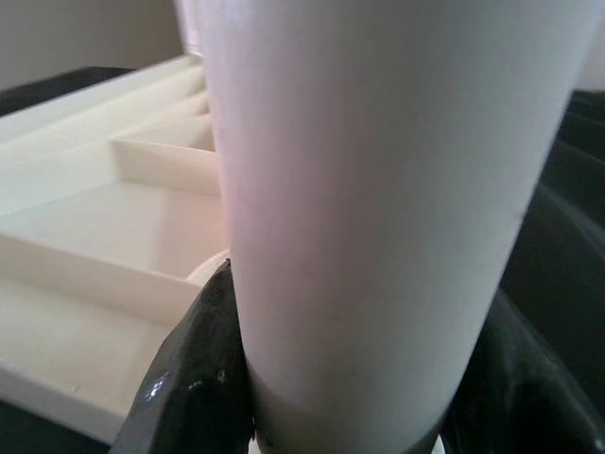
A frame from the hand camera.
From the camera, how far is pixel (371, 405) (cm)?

5.5

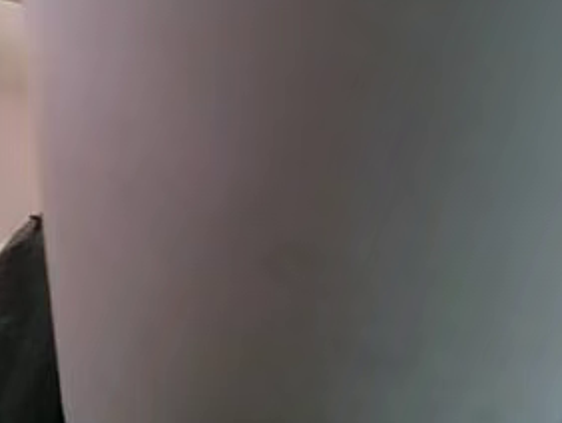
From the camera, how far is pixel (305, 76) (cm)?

5.2

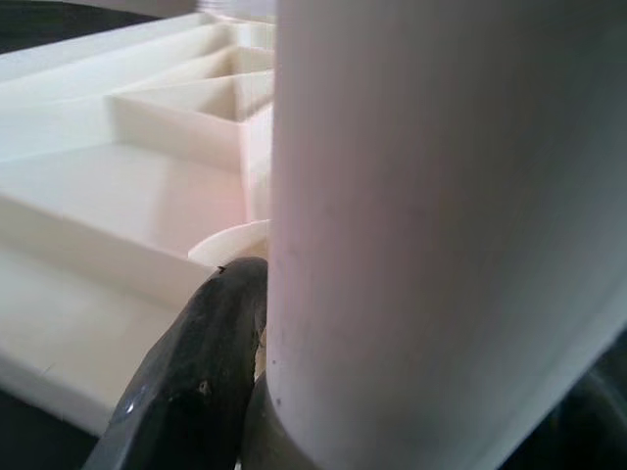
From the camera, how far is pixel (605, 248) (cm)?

5.1

